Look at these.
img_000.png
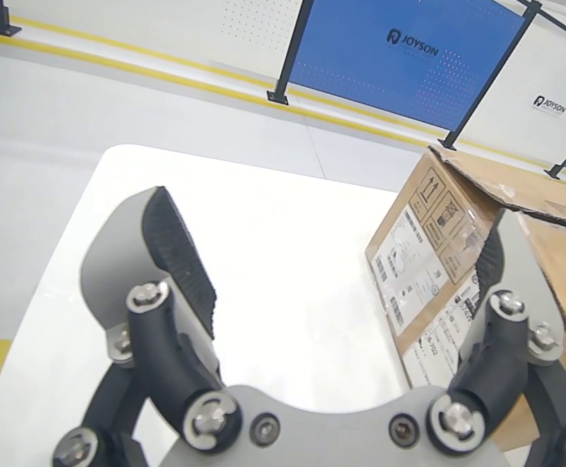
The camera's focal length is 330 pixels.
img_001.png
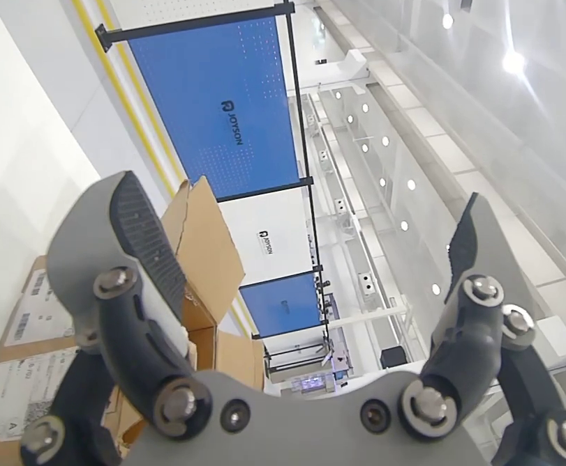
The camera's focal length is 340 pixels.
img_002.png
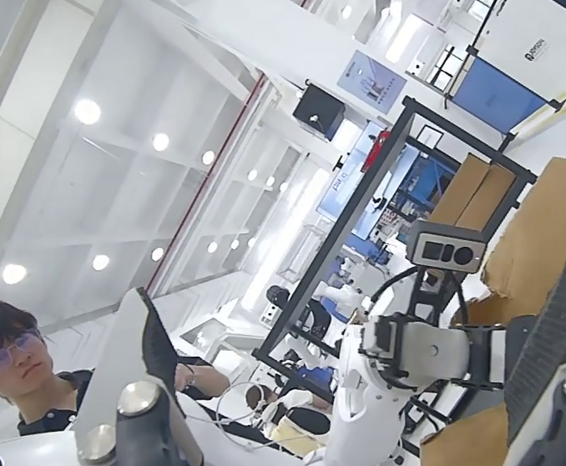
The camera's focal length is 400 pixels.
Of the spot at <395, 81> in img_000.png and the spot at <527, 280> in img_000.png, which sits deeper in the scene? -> The spot at <395, 81> in img_000.png lies farther out.
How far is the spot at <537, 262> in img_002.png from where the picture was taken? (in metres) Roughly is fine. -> Looks like 0.4 meters.
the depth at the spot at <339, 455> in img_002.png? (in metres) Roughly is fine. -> It's roughly 0.5 meters from the lens.
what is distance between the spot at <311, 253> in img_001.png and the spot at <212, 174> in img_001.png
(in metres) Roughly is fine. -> Around 1.6 meters.
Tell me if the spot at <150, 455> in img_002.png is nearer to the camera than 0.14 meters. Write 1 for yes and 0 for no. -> 1
